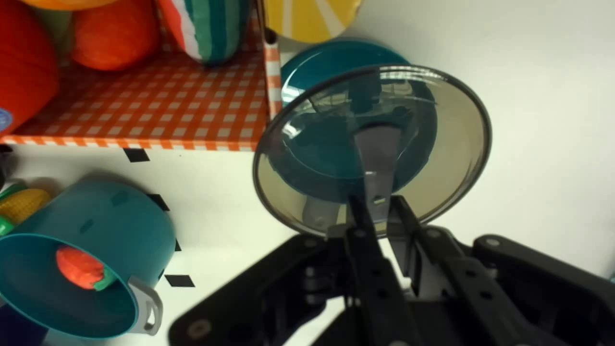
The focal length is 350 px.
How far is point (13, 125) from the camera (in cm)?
15.2
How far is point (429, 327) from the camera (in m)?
0.09
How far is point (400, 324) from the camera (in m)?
0.08
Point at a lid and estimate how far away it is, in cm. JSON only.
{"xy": [381, 133], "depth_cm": 15.0}
